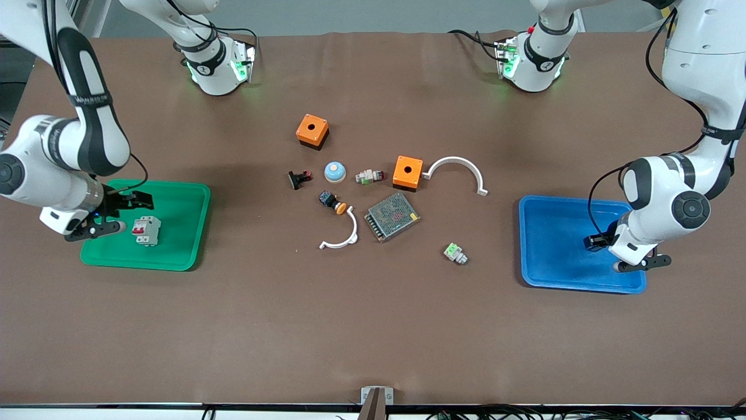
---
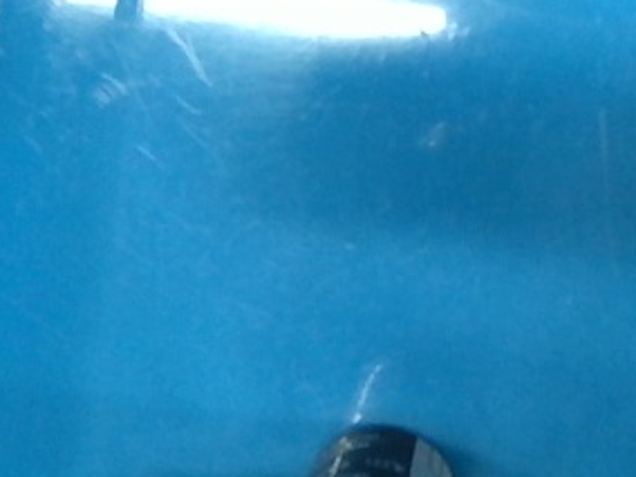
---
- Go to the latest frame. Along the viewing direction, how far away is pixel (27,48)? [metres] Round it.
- 0.17 m
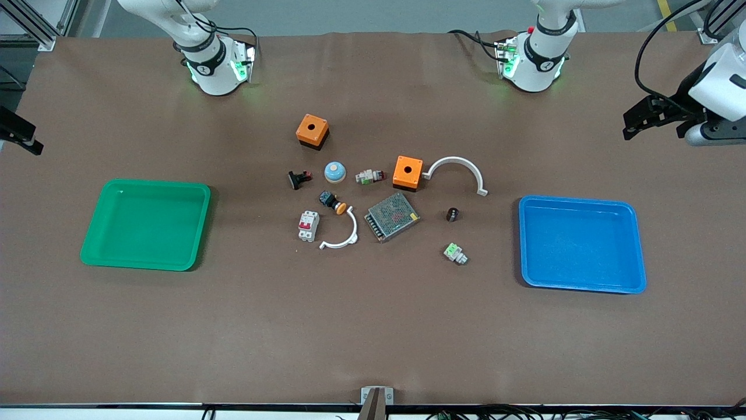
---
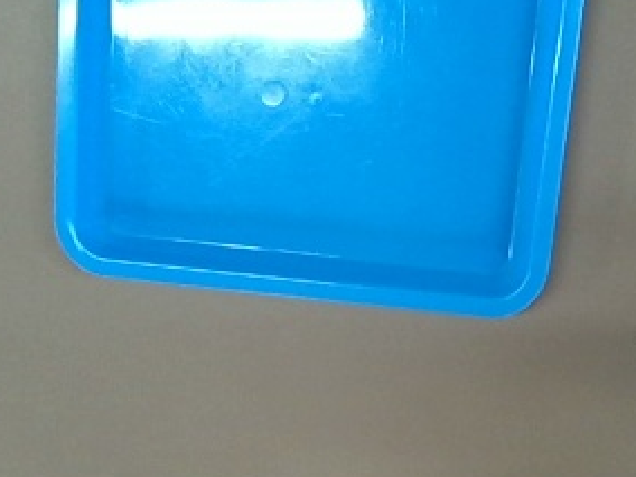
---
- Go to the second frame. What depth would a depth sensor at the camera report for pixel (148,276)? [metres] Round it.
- 0.17 m
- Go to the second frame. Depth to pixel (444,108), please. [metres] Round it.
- 0.15 m
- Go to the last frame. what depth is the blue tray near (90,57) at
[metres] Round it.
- 0.60 m
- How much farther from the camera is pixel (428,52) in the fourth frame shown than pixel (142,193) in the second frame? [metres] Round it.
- 0.41 m
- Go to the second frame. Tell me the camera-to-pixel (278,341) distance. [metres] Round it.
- 0.17 m
